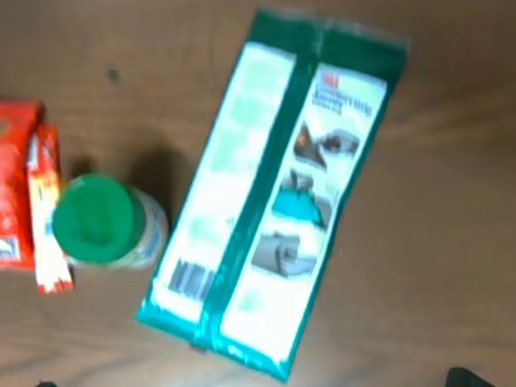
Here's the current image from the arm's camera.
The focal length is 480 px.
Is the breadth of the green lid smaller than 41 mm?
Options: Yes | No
No

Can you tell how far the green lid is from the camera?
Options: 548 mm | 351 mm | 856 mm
351 mm

